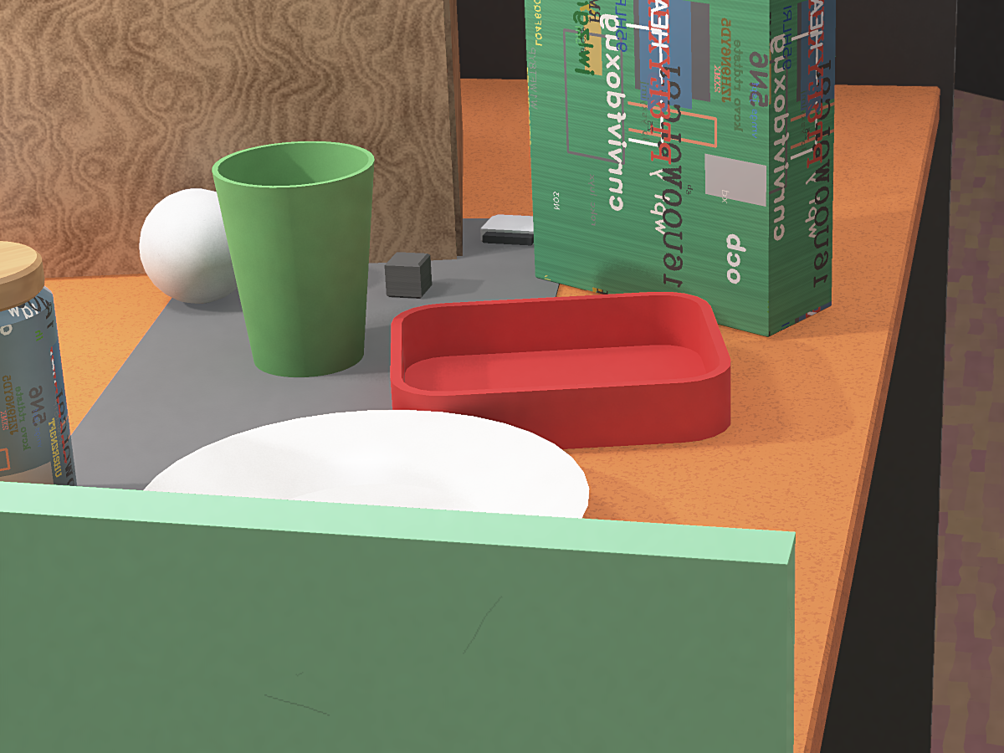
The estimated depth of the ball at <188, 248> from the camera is 1.24 metres.
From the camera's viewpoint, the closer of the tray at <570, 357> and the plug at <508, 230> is the tray.
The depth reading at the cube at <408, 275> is 1.27 metres.
